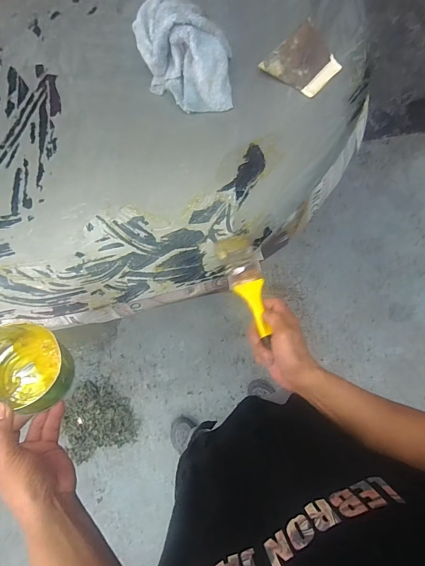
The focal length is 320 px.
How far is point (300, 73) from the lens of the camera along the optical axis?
58.4cm

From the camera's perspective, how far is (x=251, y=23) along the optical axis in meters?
0.600

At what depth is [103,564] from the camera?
0.332 m

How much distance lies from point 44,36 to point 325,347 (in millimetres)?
1327

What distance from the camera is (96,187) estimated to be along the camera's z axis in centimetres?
52.7

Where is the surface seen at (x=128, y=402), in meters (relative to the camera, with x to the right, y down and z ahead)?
(-0.353, 0.513, 1.333)

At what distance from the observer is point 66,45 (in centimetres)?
61.2

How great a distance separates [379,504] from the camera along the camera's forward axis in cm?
22.8

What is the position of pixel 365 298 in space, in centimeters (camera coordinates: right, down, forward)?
(66.4, 7.3, 138.3)

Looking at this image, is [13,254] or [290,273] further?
[290,273]

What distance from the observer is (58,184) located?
1.744ft

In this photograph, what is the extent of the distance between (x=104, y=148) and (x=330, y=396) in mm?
506

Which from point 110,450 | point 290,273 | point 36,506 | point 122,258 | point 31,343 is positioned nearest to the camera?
point 36,506

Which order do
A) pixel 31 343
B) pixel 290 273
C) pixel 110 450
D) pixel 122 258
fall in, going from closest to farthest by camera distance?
1. pixel 31 343
2. pixel 122 258
3. pixel 110 450
4. pixel 290 273

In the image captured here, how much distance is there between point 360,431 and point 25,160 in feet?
2.091

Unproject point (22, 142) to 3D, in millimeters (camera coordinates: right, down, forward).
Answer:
(-313, -228, 555)

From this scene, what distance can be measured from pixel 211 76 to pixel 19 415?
0.565 meters

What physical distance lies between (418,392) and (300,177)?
1202 millimetres

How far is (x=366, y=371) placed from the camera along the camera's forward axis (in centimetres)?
132.9

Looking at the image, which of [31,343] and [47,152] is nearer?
[31,343]

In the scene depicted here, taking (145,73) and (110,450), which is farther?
(110,450)

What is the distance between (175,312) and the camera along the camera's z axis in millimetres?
1430

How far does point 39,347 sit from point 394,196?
1.643 meters
